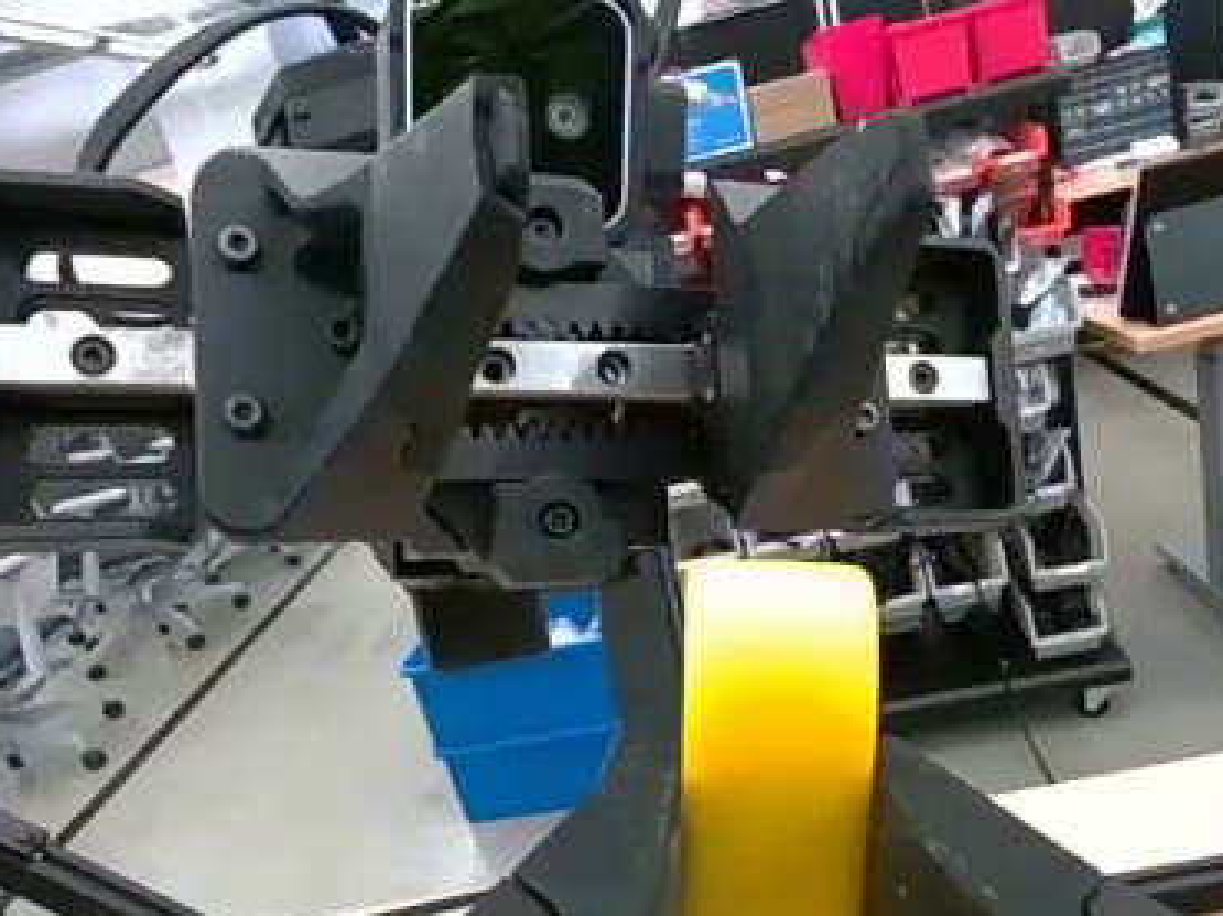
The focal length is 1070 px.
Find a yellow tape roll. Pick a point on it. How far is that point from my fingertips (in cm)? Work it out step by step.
Where the fingertips would meet: pixel (763, 783), depth ≈ 10.9 cm
Yellow tape roll: pixel (781, 666), depth ≈ 9.6 cm
Forward = object depth − fingertip depth = 9.6 − 10.9 = -1.3 cm
Right of the fingertips ≈ 0.0 cm
Down from the fingertips ≈ -1.3 cm
Total distance = √(forward² + right² + down²) = √((-1.3)² + 0.0² + (-1.3)²) = 1.8 cm
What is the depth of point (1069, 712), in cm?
220.8
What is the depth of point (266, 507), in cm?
15.4
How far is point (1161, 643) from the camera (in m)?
2.378
